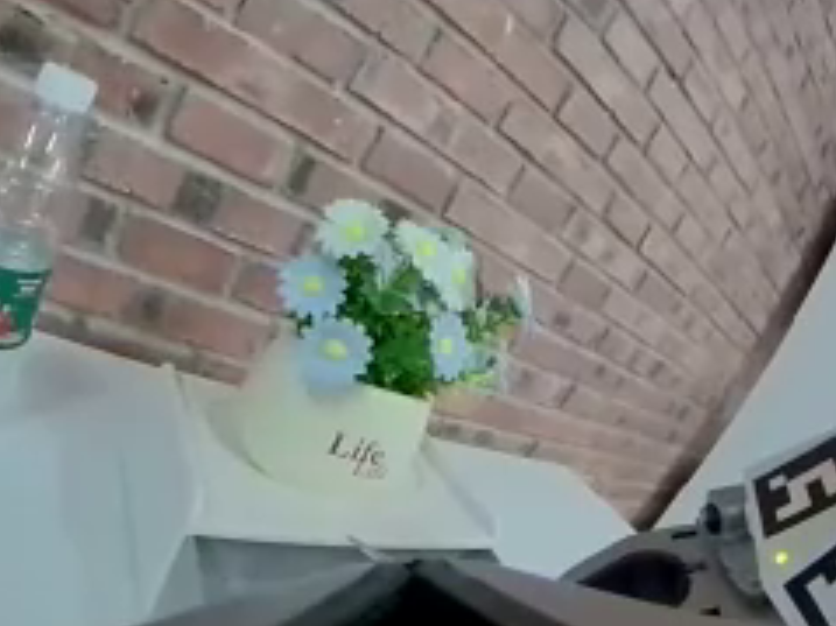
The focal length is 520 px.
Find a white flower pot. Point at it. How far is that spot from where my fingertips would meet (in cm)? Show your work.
Where the fingertips would meet: pixel (430, 538), depth ≈ 11.0 cm
White flower pot: pixel (355, 442), depth ≈ 30.9 cm
Ahead = object depth - fingertip depth = 30.9 - 11.0 = 19.9 cm
Right of the fingertips ≈ -3.2 cm
Down from the fingertips ≈ 3.5 cm
Straight-line distance = sqrt(ahead^2 + right^2 + down^2) = sqrt(19.9^2 + (-3.2)^2 + 3.5^2) = 20.5 cm
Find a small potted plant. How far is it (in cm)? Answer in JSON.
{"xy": [393, 323], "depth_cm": 29.7}
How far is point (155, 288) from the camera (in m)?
0.477
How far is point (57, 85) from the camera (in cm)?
25.0
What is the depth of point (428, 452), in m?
0.452
